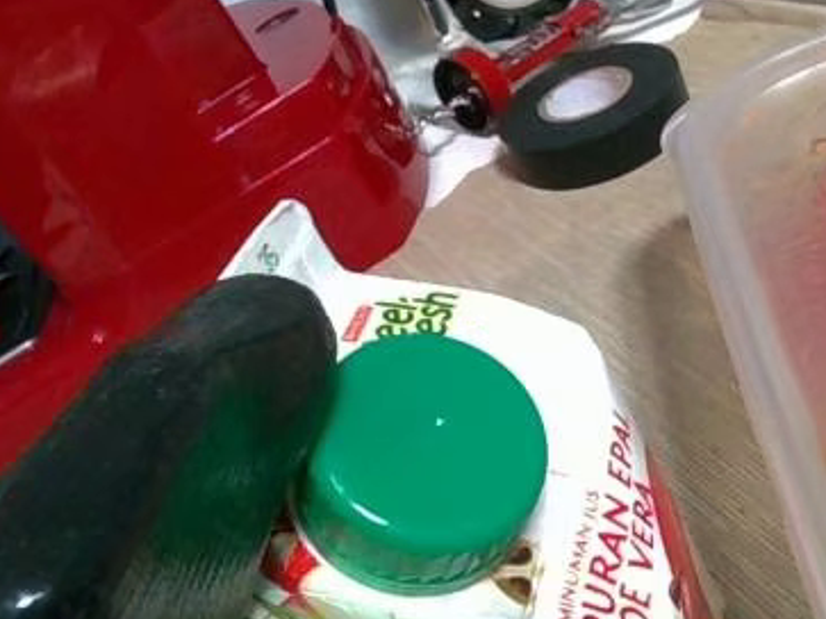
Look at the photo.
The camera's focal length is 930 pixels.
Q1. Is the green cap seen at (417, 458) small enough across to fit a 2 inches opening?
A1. yes

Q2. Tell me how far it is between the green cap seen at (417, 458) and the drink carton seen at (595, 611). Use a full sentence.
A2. The actual distance between the green cap seen at (417, 458) and the drink carton seen at (595, 611) is close to 1.1 inches.

